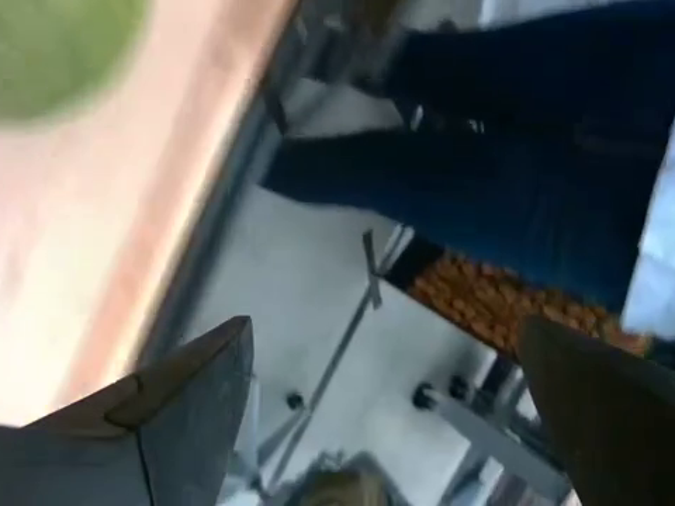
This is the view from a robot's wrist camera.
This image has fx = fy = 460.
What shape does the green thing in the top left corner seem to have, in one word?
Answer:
Round
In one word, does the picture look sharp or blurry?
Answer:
Blurry
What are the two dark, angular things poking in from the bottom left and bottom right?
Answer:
They look like the fingers of the gripper that the camera is mounted on.
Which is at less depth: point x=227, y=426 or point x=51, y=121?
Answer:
point x=227, y=426
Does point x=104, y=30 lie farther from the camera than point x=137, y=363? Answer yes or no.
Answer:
no
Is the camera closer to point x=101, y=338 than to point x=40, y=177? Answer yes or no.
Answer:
no
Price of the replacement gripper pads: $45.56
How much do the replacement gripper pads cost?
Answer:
$45.56
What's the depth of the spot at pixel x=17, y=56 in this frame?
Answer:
12.9cm
